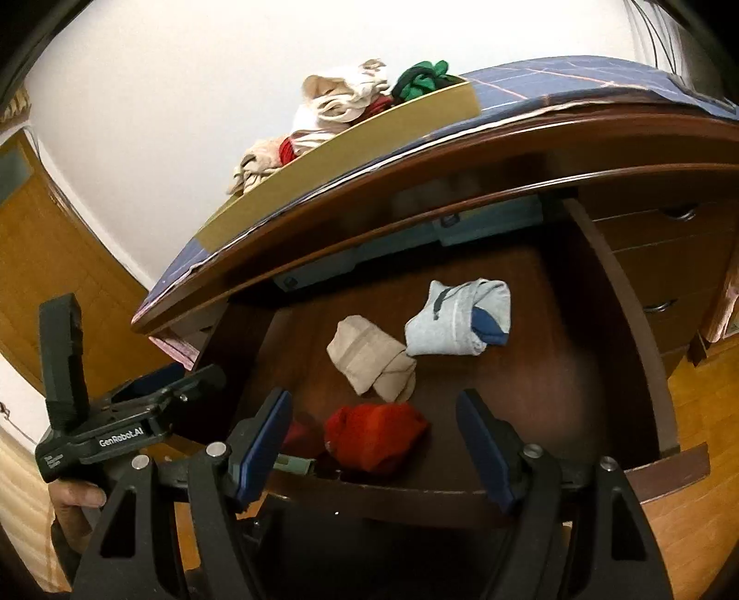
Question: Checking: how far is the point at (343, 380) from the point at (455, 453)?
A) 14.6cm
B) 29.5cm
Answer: A

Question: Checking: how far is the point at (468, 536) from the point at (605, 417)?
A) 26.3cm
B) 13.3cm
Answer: B

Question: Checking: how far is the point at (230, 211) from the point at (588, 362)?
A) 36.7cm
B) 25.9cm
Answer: A

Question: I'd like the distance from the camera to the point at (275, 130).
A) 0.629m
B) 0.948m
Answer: A

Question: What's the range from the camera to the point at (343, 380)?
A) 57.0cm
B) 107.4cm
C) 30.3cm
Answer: C

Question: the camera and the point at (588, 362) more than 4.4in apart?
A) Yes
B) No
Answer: A

